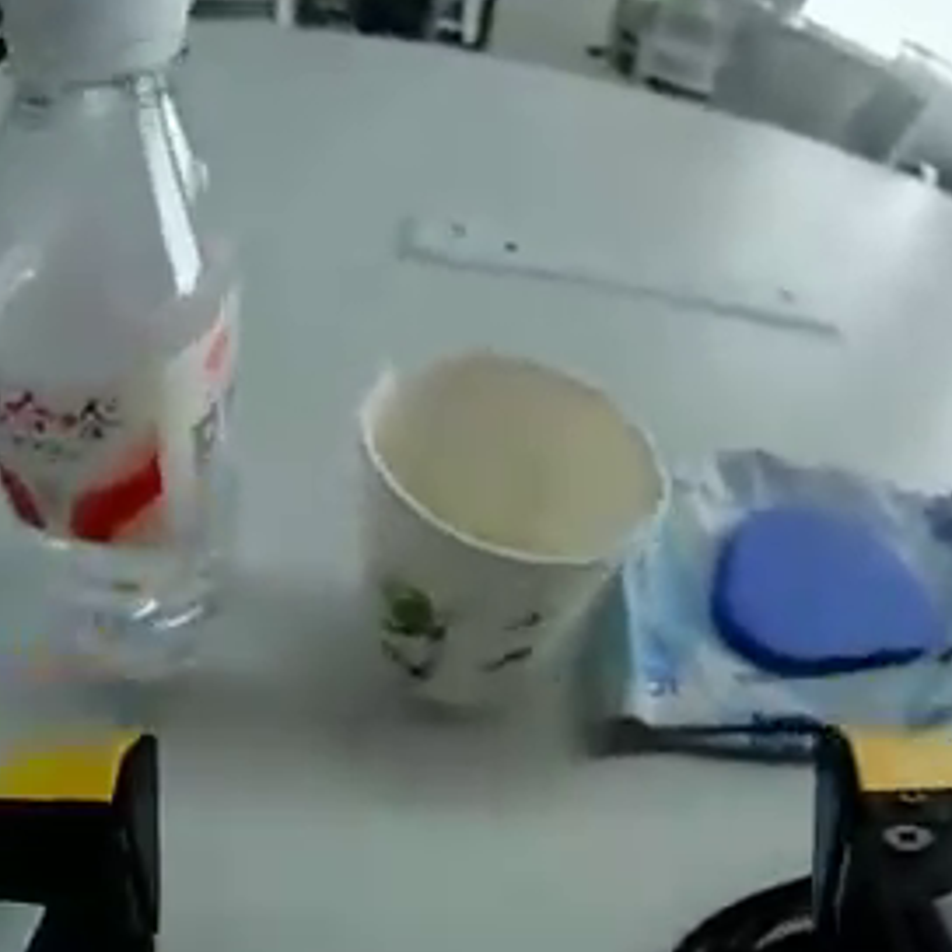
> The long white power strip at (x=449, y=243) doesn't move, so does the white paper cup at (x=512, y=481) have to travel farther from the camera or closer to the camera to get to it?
Farther
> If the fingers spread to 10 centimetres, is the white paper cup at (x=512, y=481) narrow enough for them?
Yep
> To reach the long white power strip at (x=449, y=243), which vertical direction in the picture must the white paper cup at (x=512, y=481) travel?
Up
